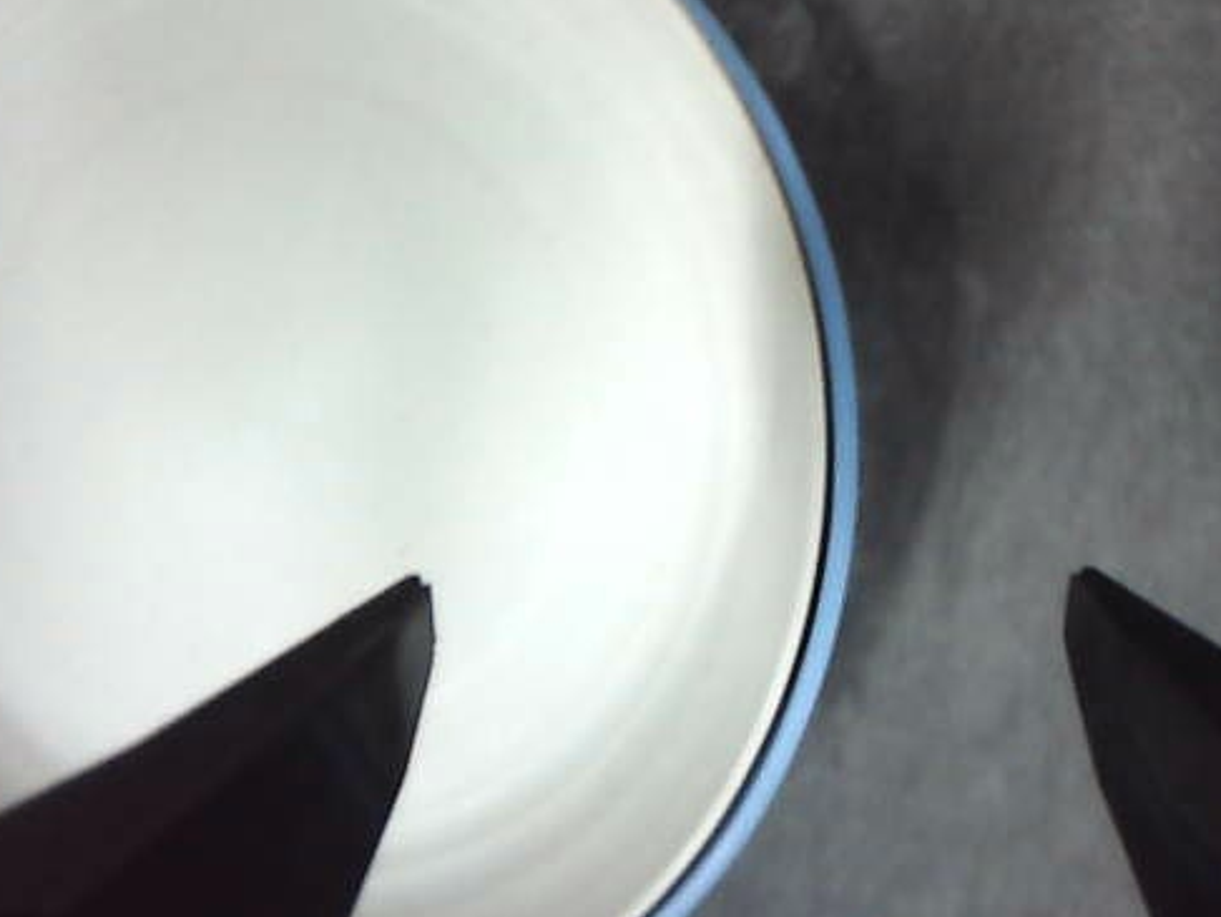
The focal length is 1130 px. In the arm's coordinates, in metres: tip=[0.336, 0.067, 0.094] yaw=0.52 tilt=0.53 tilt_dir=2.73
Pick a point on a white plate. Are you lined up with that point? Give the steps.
White plate: at (365, 255)
Where the gripper would land: (842, 559)
Gap right in the picture ≈ -0.091 m
Gap up in the picture ≈ 0.047 m
Picture right, in the arm's axes = (cos(yaw), sin(yaw)) = (cos(0.52), sin(0.52)) = (0.868, 0.497)
Picture up, in the arm's axes = (-sin(yaw), cos(yaw)) = (-0.497, 0.868)
Move = gap right · picture right + gap up · picture up = -0.091 · (0.868, 0.497) + 0.047 · (-0.497, 0.868) = (-0.102, -0.004) m
Goal = tip + move = (0.336, 0.067) + (-0.102, -0.004) = (0.234, 0.063) m
Length of the move = √((-0.102)² + (-0.004)²) = 0.102 m
Lined up (within 0.02 m)? 0.102 ≥ 0.02, so no
